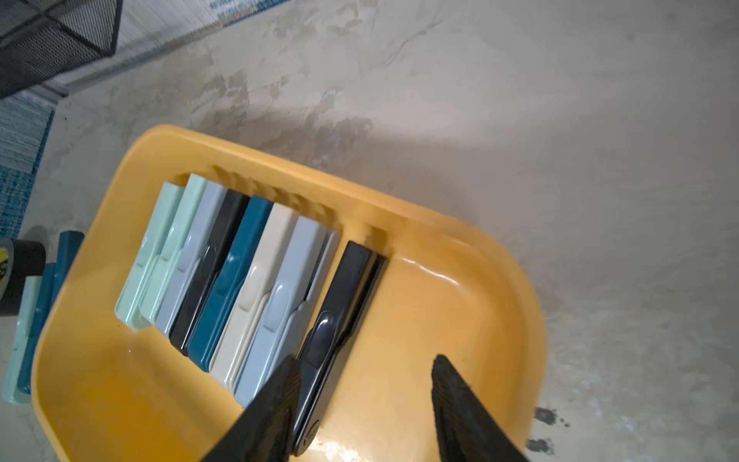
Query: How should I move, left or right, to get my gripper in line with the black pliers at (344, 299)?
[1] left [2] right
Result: 1
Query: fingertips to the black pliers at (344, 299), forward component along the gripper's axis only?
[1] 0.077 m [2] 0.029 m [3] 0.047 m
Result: 1
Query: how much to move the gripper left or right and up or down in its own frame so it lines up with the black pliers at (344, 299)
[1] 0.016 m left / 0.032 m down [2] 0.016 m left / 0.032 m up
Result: 1
